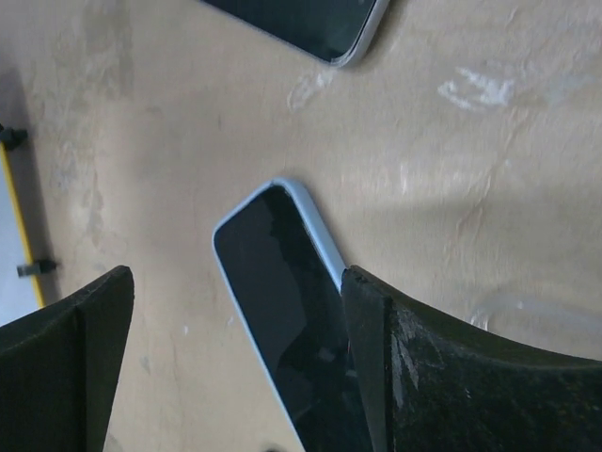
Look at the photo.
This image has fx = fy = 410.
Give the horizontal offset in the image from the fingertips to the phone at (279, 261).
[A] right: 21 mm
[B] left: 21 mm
[A] right: 21 mm
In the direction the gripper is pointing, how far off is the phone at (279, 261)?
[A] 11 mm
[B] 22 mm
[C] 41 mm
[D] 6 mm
[C] 41 mm
